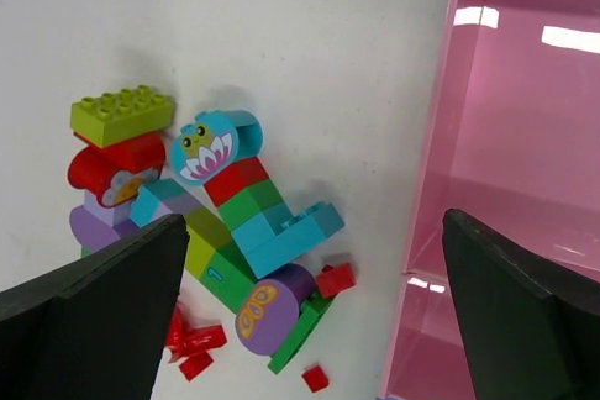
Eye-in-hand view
**Question:** Consider two statements: the red plastic brick at pixel (245, 173) is to the right of the yellow-green lego at pixel (110, 119), and the red plastic brick at pixel (245, 173) is to the left of the yellow-green lego at pixel (110, 119). Which statement fails, the second claim or the first claim?
(A) the first claim
(B) the second claim
**Answer:** (B)

**Question:** If you stood facing the lens, would the yellow-green lego at pixel (110, 119) be on your right compared to the red plastic brick at pixel (245, 173)?
(A) yes
(B) no
**Answer:** (A)

